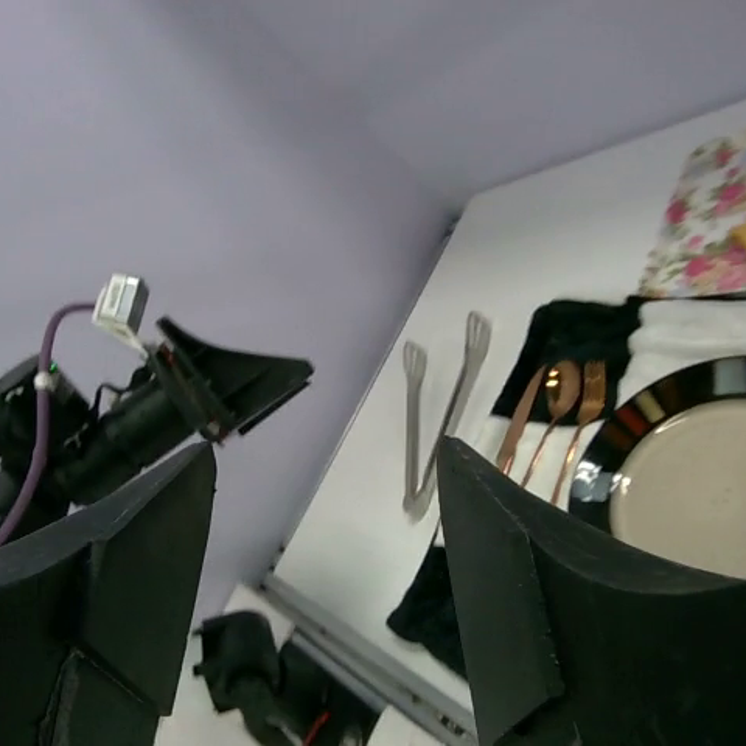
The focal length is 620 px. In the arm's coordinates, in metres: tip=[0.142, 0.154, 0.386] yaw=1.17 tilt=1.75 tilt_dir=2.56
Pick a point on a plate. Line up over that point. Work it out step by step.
Plate: pixel (711, 473)
Going straight down, the gripper lands: right of the picture
Error right in the picture ≈ 0.030 m (measured parallel to the ground, though from here the point appears left of the landing spot)
Error up in the picture ≈ 0.213 m
Picture right, in the arm's axes = (cos(yaw), sin(yaw)) = (cos(1.17), sin(1.17)) = (0.390, 0.921)
Picture up, in the arm's axes = (-sin(yaw), cos(yaw)) = (-0.921, 0.390)
Move = error right * picture right + error up * picture up = 0.030 * (0.390, 0.921) + 0.213 * (-0.921, 0.390) = (-0.184, 0.111) m
Target = tip + move = (0.142, 0.154) + (-0.184, 0.111) = (-0.042, 0.265) m
Length of the move = sqrt((-0.184)^2 + 0.111^2) = 0.215 m
Already lined up (within 0.02 m)? 0.215 >= 0.02, so no
